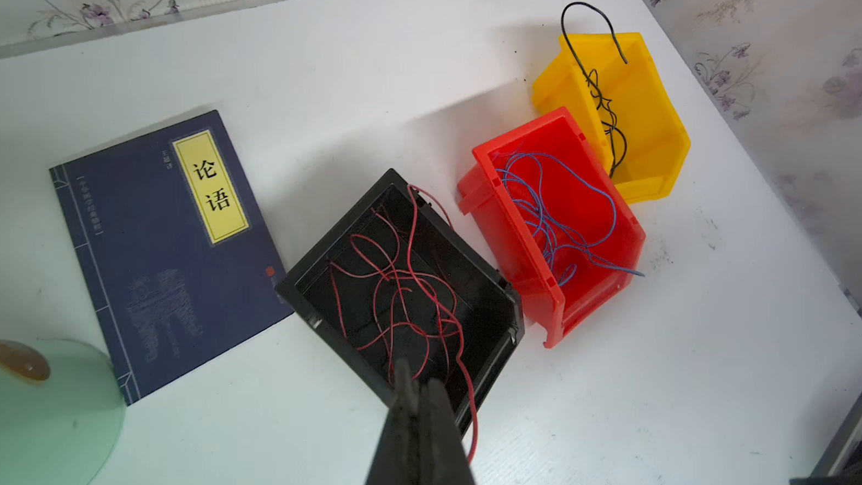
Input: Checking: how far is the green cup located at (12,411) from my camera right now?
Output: 17.1 cm
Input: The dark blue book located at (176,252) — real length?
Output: 18.2 cm
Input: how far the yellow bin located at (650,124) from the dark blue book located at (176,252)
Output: 50.0 cm
